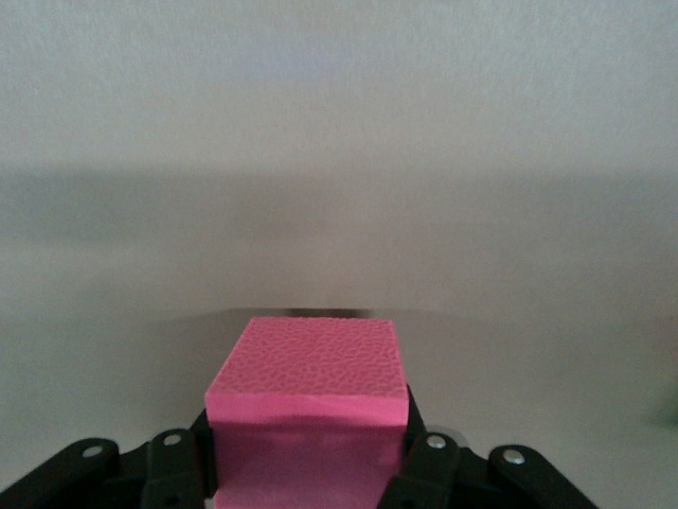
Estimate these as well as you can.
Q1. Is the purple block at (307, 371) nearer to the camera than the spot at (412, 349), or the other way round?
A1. The purple block at (307, 371)

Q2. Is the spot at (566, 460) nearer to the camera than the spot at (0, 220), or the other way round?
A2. The spot at (0, 220)

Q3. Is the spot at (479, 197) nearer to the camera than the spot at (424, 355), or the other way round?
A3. The spot at (479, 197)

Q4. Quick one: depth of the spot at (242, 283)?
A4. About 0.182 m

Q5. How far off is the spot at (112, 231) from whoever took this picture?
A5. About 0.173 m

